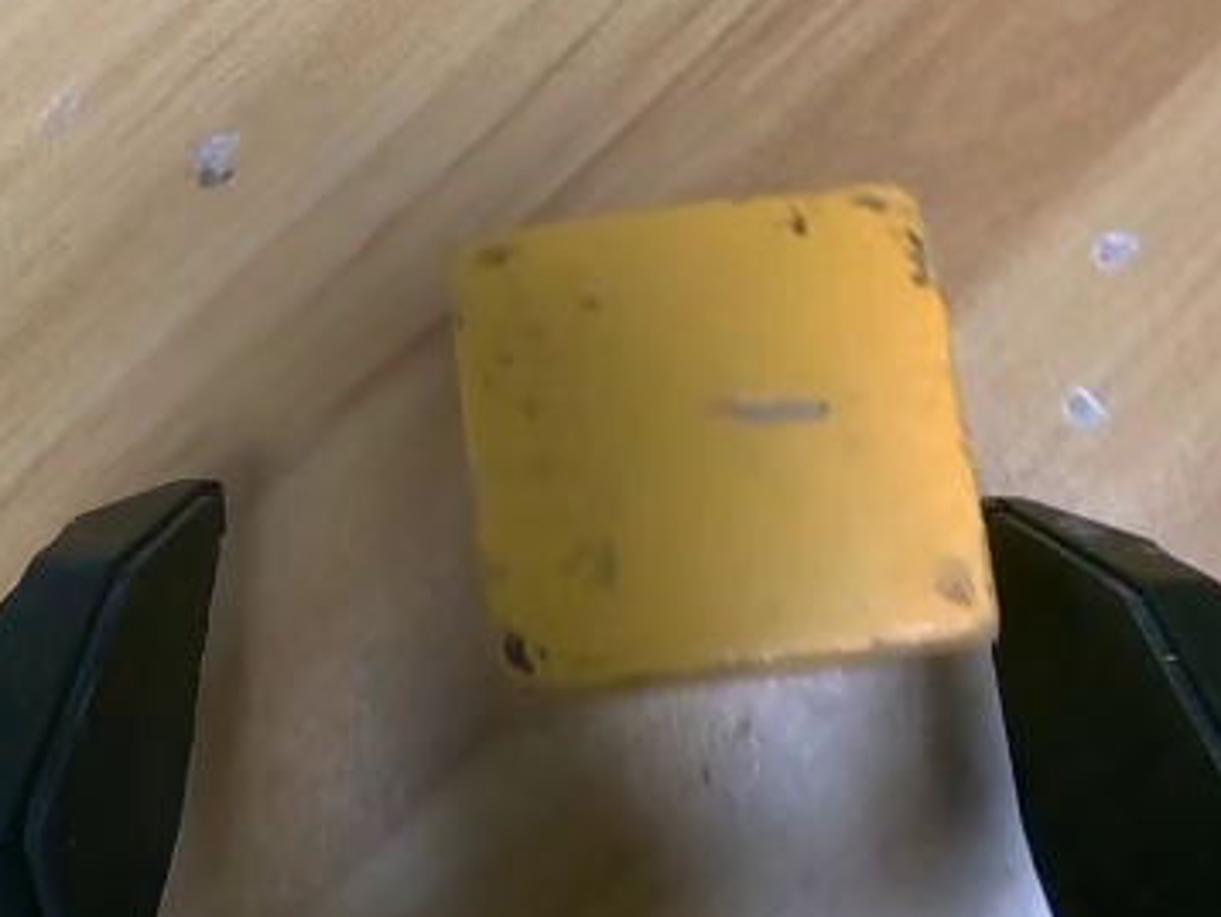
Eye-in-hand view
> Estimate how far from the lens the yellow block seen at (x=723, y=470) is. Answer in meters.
0.105 metres
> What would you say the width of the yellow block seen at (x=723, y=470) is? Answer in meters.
0.038 metres
